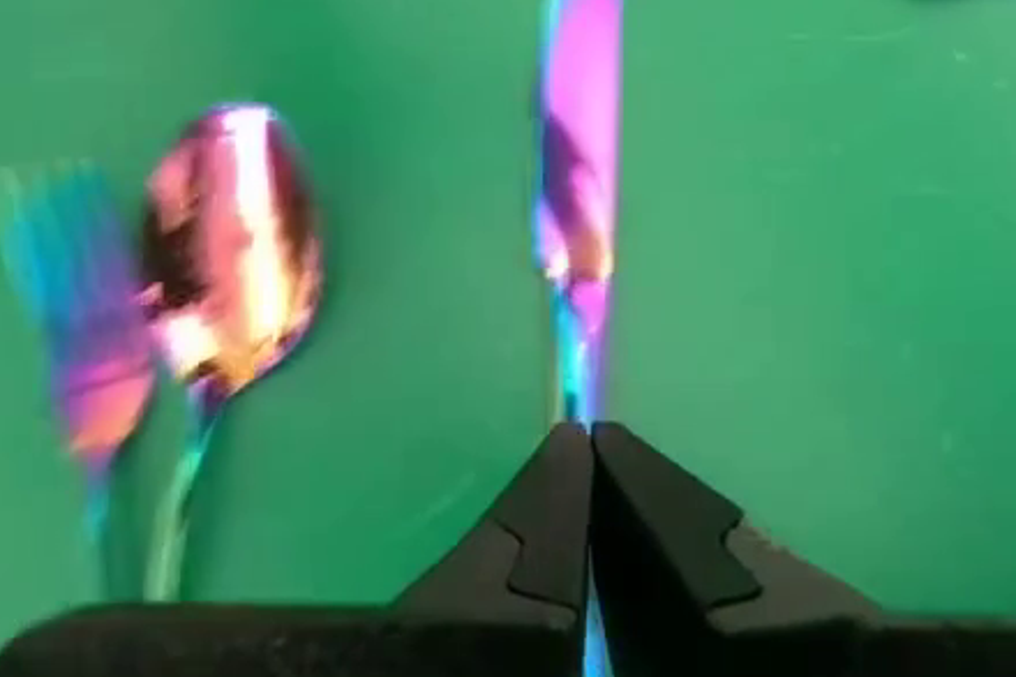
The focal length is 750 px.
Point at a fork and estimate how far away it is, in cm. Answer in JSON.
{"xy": [63, 243], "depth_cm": 17.5}
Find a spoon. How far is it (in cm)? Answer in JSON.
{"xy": [232, 253], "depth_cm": 15.9}
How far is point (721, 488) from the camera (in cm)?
17.4
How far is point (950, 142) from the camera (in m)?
0.190
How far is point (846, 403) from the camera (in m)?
0.179
